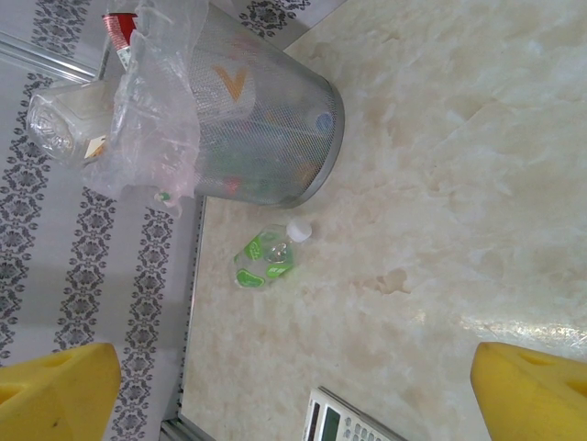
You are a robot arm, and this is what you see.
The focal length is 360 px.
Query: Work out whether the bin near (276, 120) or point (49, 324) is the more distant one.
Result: point (49, 324)
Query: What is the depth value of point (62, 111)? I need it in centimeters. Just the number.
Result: 35.3
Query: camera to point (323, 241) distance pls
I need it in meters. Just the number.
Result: 0.496
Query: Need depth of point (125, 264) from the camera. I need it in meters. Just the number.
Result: 0.800
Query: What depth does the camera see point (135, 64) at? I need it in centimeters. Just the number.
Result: 31.1
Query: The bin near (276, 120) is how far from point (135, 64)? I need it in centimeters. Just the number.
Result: 17.0
